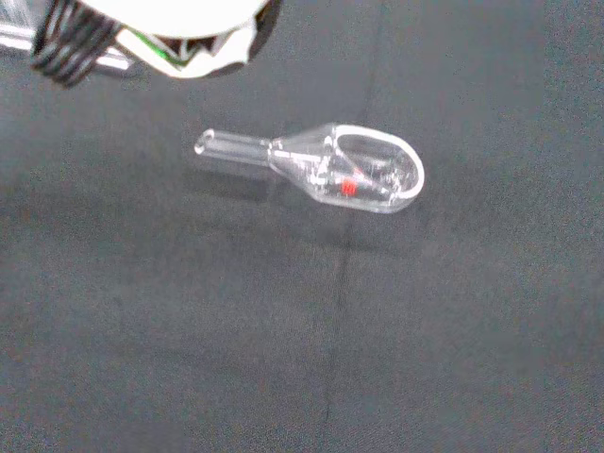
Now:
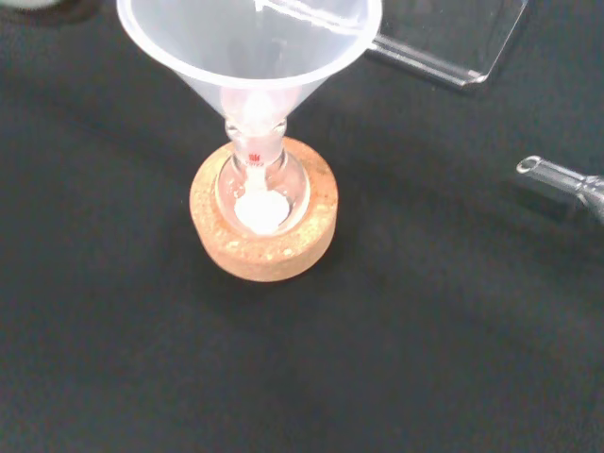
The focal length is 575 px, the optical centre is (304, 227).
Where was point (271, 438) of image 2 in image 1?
out of view
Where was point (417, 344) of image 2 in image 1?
[85, 408]
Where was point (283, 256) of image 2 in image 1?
out of view
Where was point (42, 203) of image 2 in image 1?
out of view
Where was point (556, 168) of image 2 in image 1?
[235, 138]
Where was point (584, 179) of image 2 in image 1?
[267, 144]
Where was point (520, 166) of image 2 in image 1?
[197, 146]
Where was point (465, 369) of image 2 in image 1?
[155, 422]
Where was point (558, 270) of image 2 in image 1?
[263, 259]
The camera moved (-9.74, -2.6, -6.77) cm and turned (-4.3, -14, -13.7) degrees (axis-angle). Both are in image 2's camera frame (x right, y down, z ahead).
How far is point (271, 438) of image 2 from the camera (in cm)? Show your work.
In image 1: out of view, so can't triangulate
Estimated depth ≈ 28.1 cm
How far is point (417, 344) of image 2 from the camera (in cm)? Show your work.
In image 1: (85, 408)
Lens distortion: small
Without the rotation = (85, 408) rotated by (4.3, 14, 13.7) degrees = (208, 316)
Shift in x = 208 − 417 = -209 px
Pixels from centre = 208 − 304 = -96 px
Depth = (focal length × move right − pixels from centre × move ahead) ÷ shift = (575 × (-9.74) − (-96) × (-6.77)) ÷ (-209) = (-5600.5 − 649.92) ÷ (-209) = -6250.42 ÷ (-209) = 29.9 cm
